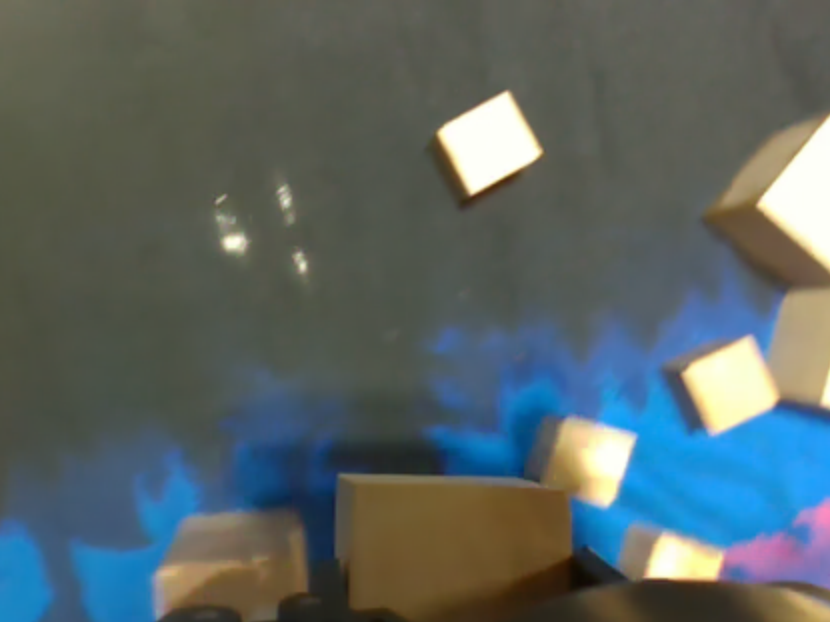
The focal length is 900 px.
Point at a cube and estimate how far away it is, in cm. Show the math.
Location: (487, 139)
Opposite edges: (450, 165), (527, 122)
Size in pixels = sqrt((527 - 450)^2 + (165 - 122)^2) = 88 px
True size ≈ 3.5 cm
Distance from the camera = focal length * true size / size in pixels = 900 * 3.5 / 88 = 35.8 cm
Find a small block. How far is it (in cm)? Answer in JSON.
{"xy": [579, 459], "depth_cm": 37.1}
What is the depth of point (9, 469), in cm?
39.3
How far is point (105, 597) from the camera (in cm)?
39.6
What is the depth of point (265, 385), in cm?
39.5
